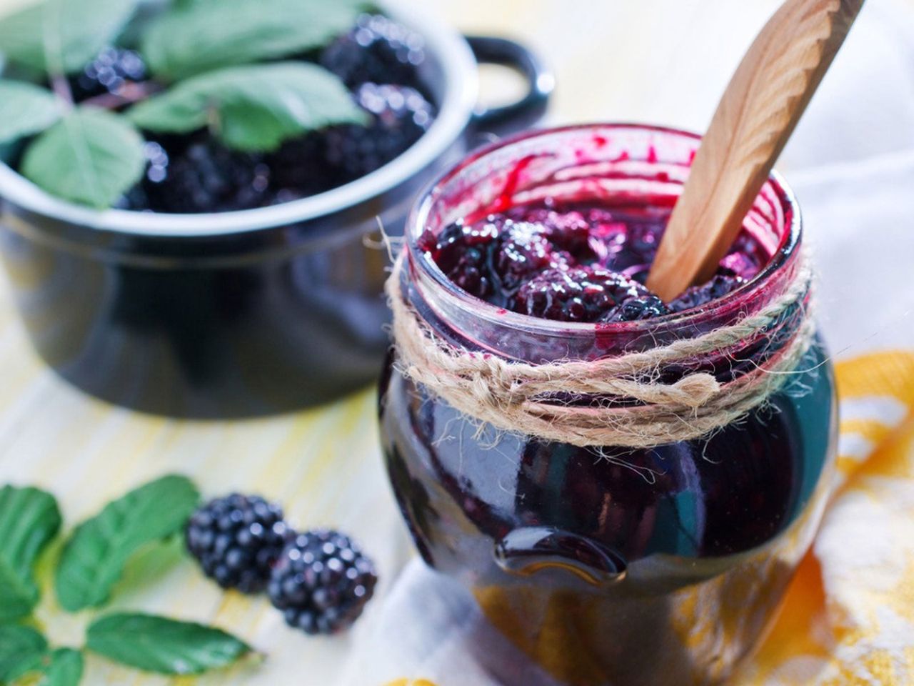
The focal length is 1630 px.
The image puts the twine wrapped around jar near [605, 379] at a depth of 0.27 m.
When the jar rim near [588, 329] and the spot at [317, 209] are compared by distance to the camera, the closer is the jar rim near [588, 329].
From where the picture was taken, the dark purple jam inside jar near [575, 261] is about 0.30 m away.
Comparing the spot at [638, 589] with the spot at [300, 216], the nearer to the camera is the spot at [638, 589].
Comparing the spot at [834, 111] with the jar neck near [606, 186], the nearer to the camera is the jar neck near [606, 186].
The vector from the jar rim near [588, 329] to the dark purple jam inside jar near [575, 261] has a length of 0.04 m.
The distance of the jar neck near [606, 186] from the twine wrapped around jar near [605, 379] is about 0.07 m.
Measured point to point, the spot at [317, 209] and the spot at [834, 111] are 0.14 m apart.
